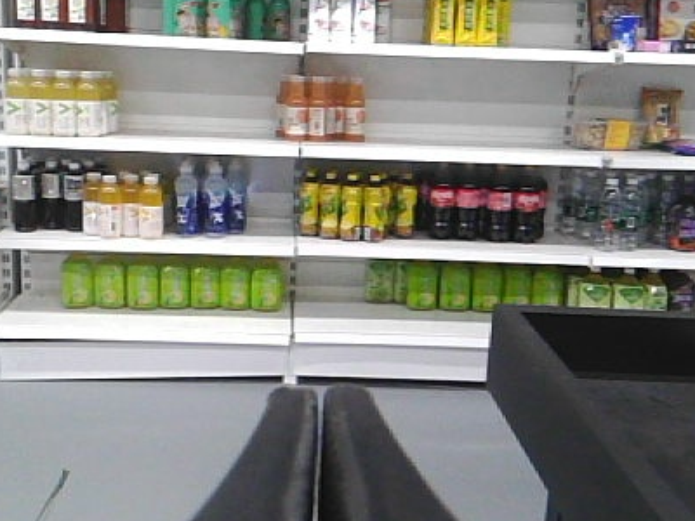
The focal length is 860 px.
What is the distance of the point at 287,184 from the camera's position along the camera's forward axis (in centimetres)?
276.5

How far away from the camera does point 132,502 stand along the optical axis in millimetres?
1879

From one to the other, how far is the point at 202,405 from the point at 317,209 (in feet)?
2.193

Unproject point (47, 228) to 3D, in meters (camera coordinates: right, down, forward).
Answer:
(-0.888, -0.095, 2.526)

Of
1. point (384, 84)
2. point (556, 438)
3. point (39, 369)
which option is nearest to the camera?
point (556, 438)

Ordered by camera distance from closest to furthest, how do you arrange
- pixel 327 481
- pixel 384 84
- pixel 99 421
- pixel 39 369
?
pixel 327 481 < pixel 99 421 < pixel 39 369 < pixel 384 84

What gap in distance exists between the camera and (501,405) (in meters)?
0.932

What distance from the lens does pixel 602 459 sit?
659 millimetres

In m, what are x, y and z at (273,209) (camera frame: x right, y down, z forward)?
(-0.242, -0.166, 2.787)

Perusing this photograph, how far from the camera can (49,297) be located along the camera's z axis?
8.941 ft

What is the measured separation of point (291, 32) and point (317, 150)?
0.407m

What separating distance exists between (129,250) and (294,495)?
8.054 ft

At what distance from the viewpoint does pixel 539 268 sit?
2.740m

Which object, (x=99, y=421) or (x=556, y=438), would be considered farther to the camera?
(x=99, y=421)

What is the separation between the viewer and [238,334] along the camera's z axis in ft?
8.198

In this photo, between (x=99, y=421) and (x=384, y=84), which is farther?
(x=384, y=84)

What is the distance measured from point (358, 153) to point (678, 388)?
1632mm

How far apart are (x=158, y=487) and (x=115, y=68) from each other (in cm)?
130.9

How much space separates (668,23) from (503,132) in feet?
1.900

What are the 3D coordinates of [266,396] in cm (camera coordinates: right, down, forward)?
(-23.1, 38.7, 244.2)

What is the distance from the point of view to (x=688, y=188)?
105.66 inches

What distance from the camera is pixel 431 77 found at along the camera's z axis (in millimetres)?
2687

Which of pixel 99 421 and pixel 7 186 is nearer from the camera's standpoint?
pixel 99 421
